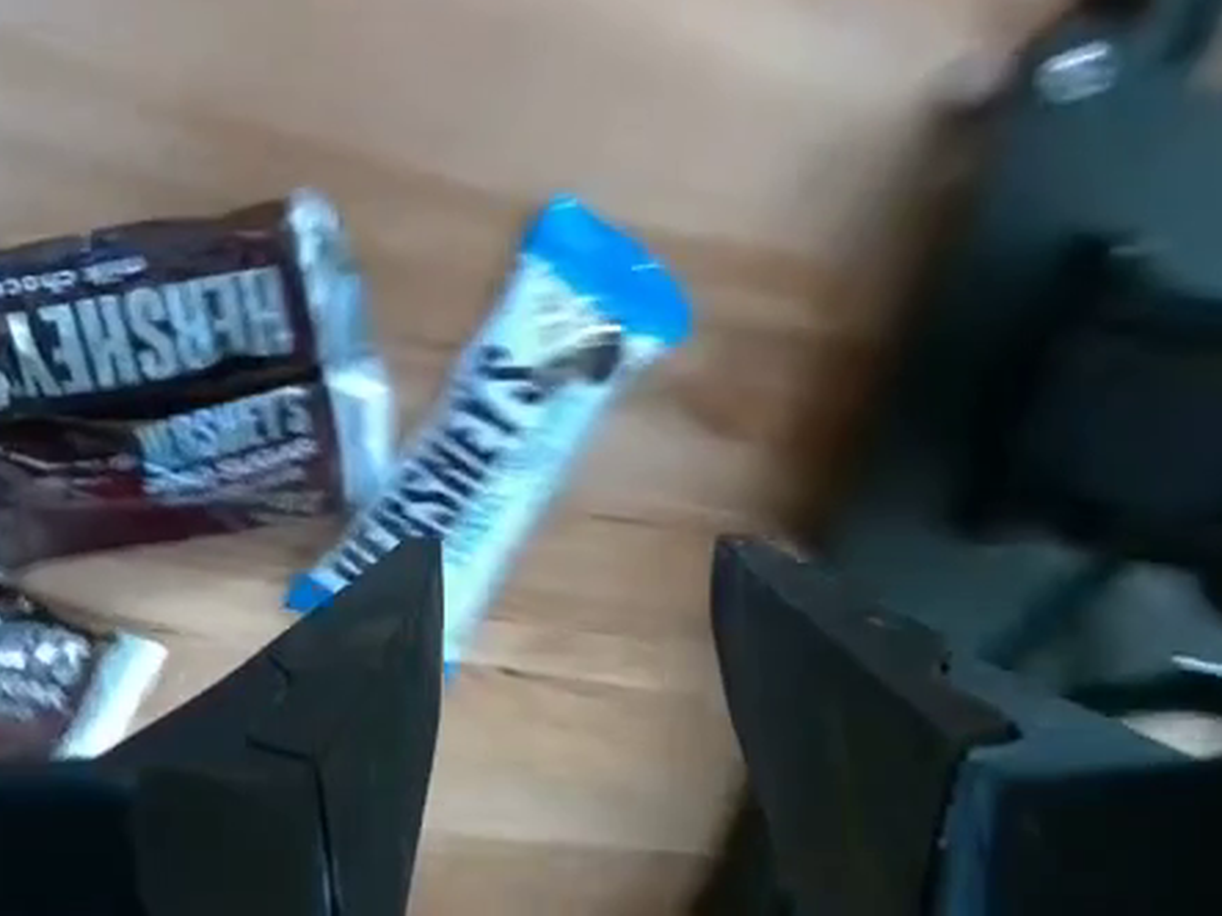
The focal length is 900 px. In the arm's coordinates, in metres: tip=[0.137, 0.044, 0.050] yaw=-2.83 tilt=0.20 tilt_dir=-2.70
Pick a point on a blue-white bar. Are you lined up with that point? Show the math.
Blue-white bar: pixel (489, 406)
Spot straight below the gripper: (487, 401)
Gap right in the picture ≈ 0.001 m
Gap up in the picture ≈ -0.001 m
Picture right, in the arm's axes = (cos(yaw), sin(yaw)) = (cos(-2.83), sin(-2.83)) = (-0.952, -0.307)
Picture up, in the arm's axes = (-sin(yaw), cos(yaw)) = (0.307, -0.952)
Move = gap right · picture right + gap up · picture up = 0.001 · (-0.952, -0.307) + (-0.001) · (0.307, -0.952) = (-0.001, 0.001) m
Goal = tip + move = (0.137, 0.044) + (-0.001, 0.001) = (0.136, 0.045) m
Distance to move = √((-0.001)² + 0.001²) = 0.001 m
Lined up (within 0.02 m)? 0.001 < 0.02, so yes
